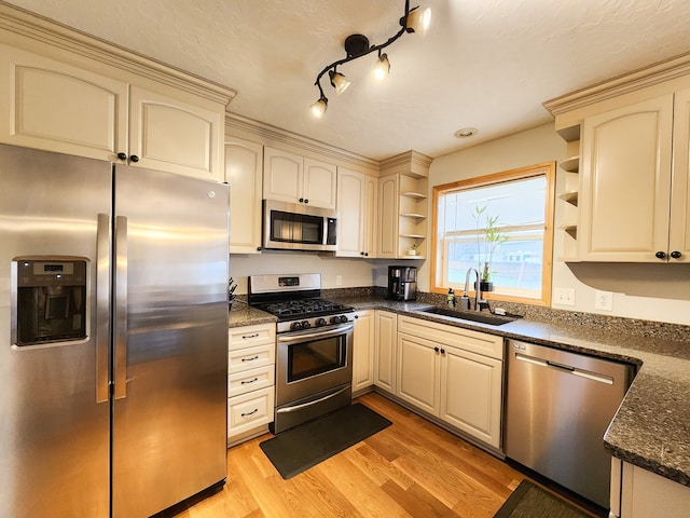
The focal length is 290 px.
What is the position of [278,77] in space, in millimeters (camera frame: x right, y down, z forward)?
(-400, -1097, 1730)

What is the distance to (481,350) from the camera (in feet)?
6.54

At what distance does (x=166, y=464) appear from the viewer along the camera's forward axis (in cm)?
149

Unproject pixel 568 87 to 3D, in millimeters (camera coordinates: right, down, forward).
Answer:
(1364, -1042, 1748)

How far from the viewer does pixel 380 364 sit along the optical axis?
2.80 meters

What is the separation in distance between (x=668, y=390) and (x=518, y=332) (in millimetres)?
798

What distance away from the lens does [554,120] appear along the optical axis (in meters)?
2.12

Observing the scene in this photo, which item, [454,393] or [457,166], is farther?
[457,166]

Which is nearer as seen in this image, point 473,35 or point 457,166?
point 473,35

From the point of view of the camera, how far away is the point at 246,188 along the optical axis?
233cm

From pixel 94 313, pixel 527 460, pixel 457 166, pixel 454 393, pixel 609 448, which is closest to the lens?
pixel 609 448

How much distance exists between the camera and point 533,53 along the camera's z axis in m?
1.46

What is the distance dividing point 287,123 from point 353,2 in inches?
49.3

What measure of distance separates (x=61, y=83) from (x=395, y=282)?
2803mm

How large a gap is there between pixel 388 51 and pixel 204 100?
1.16 metres

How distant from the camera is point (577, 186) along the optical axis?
2.03 meters

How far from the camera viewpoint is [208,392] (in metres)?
1.61

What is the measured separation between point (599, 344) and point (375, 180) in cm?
240

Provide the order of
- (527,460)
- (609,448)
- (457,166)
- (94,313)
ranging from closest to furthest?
(609,448)
(94,313)
(527,460)
(457,166)

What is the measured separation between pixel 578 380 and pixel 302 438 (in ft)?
6.00

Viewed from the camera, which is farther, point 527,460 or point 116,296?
point 527,460

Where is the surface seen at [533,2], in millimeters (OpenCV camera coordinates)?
(773, -1052, 1178)

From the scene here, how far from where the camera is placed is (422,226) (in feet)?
10.5
